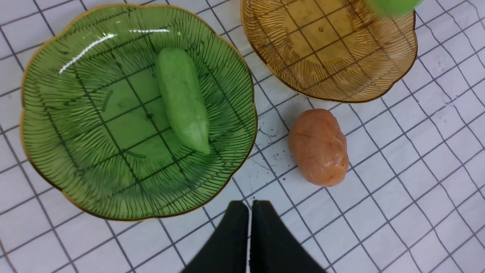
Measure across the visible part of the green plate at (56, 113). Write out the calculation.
Physical size ≈ 24.5 cm
Edge pixels: (22, 112), (256, 112)
Apparent size = 256 − 22 = 234 px
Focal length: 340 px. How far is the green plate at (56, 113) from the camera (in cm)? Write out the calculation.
Depth = focal length × physical size / apparent size = 340 × 24.5 / 234 = 35.6 cm
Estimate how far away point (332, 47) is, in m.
0.484
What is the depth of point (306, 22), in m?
0.485
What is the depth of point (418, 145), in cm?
47.2
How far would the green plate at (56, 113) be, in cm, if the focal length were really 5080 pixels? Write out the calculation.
Depth = focal length × physical size / apparent size = 5080 × 24.5 / 234 = 531.9 cm
